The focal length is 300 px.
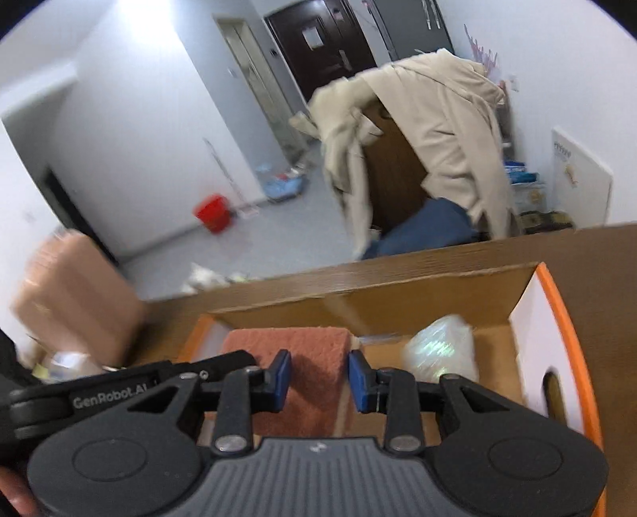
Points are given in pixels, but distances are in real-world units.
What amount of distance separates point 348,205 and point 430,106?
1.212ft

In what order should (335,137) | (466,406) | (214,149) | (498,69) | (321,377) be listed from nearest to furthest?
(466,406) → (321,377) → (335,137) → (498,69) → (214,149)

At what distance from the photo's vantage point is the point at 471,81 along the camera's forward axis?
51.6 cm

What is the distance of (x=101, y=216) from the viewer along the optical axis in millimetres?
3067

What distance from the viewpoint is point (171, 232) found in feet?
10.098

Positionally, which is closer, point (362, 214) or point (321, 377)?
point (321, 377)

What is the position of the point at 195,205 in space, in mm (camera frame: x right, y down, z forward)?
(-1270, -839, 2763)

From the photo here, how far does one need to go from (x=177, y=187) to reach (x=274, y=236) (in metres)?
1.331

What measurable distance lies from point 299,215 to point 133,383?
2.267 metres

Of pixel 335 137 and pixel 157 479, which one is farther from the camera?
pixel 335 137

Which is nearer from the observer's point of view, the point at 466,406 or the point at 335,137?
the point at 466,406

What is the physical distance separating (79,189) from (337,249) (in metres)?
3.577

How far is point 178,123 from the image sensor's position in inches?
83.23

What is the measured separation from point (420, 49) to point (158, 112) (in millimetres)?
2340

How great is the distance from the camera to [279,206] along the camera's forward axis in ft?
8.358

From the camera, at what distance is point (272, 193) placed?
2.549 m

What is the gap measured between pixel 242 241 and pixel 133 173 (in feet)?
5.327

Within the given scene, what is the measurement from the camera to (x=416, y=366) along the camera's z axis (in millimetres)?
198

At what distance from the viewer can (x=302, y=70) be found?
337.2 cm

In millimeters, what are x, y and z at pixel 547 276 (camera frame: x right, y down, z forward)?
(168, -8, 171)

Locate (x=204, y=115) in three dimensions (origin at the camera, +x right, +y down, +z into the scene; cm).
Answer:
(-97.8, -145.6, 205.5)

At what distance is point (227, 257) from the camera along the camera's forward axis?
227.0cm

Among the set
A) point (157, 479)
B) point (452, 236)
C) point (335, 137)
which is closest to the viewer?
point (157, 479)
